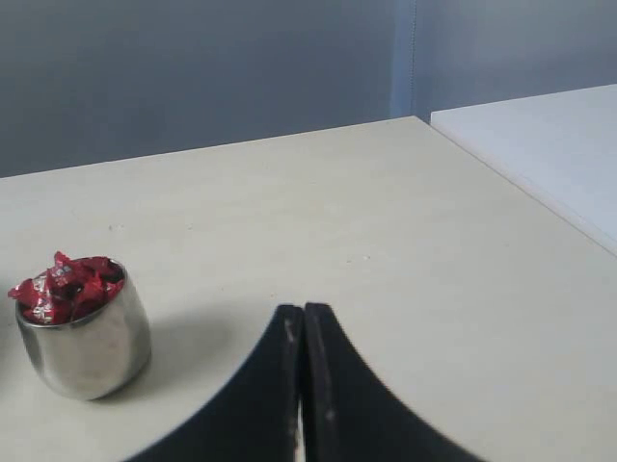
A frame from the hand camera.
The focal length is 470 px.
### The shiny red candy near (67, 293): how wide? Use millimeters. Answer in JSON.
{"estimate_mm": 38}

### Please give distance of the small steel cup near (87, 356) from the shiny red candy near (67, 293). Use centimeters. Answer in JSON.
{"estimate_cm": 4.2}

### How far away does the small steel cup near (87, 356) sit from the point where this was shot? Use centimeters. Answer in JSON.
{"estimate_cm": 30.3}

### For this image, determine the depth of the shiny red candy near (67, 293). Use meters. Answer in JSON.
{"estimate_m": 0.303}

